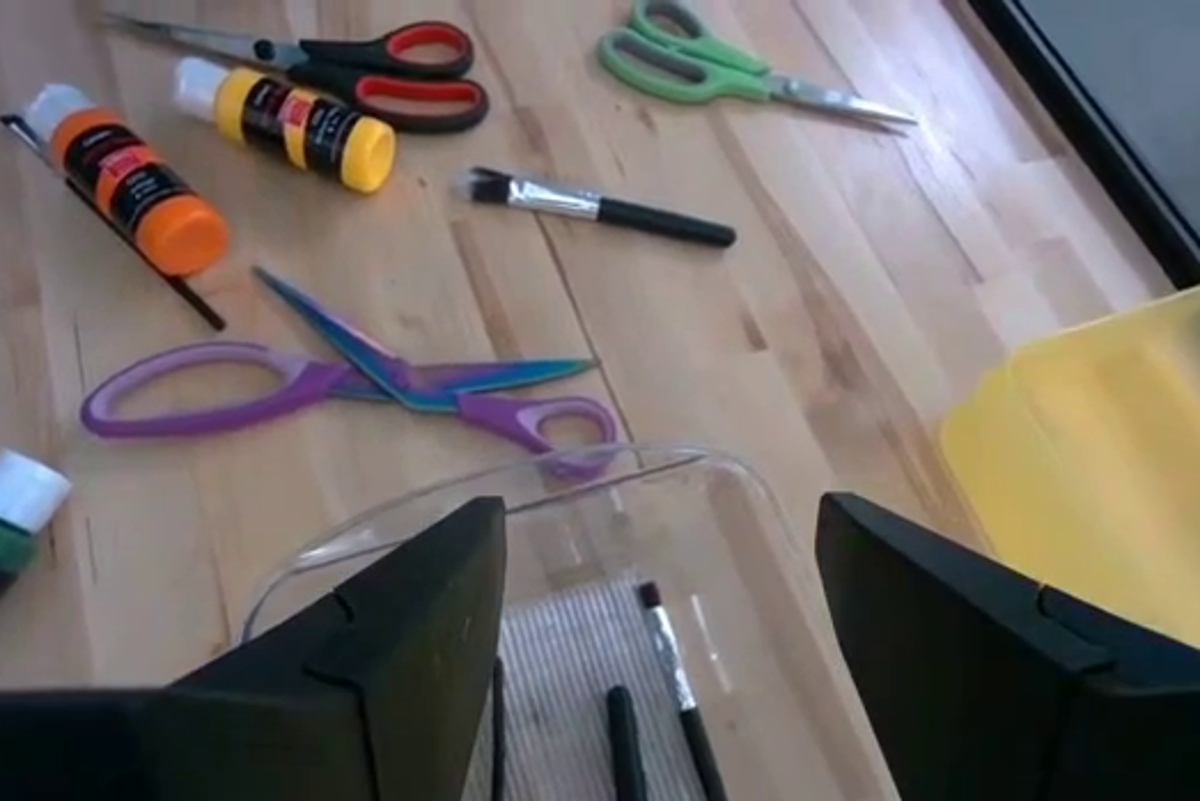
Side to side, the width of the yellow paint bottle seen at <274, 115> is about 0.03 m.
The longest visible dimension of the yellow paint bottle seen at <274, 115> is 0.10 m.
